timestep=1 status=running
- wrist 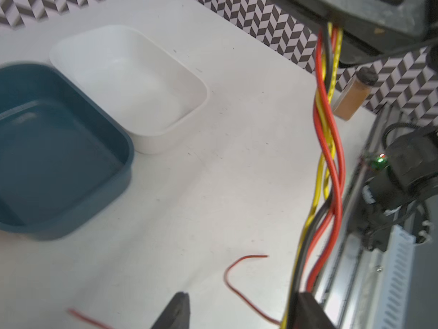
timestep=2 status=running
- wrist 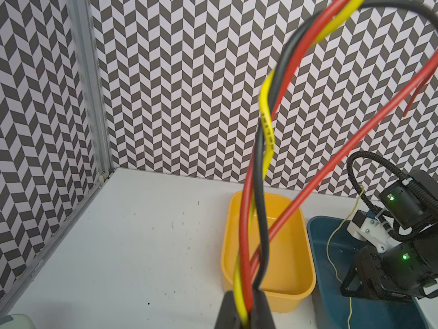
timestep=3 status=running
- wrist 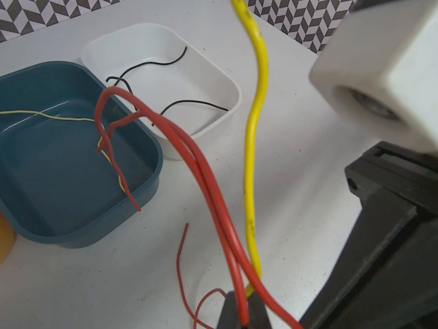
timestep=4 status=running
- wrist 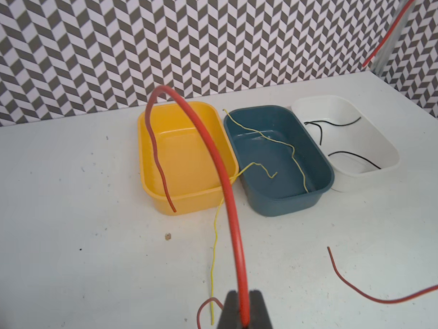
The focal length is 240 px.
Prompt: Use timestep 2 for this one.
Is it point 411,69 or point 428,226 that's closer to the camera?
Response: point 428,226

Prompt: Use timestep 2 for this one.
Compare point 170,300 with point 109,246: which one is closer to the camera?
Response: point 170,300

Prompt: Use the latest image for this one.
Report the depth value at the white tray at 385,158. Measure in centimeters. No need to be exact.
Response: 51

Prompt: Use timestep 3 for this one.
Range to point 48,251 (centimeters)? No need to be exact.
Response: 32

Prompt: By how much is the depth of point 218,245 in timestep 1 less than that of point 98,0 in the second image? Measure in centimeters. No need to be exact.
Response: 19

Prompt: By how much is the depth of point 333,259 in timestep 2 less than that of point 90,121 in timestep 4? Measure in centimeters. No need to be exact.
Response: 12

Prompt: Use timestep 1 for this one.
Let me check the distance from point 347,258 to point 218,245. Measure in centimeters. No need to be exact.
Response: 22

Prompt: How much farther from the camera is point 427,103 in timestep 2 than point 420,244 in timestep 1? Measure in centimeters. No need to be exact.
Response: 18

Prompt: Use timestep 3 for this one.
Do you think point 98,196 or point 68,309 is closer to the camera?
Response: point 68,309

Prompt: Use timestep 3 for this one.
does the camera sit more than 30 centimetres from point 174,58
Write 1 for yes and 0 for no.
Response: 1

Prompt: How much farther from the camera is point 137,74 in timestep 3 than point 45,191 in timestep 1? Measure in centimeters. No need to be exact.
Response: 13

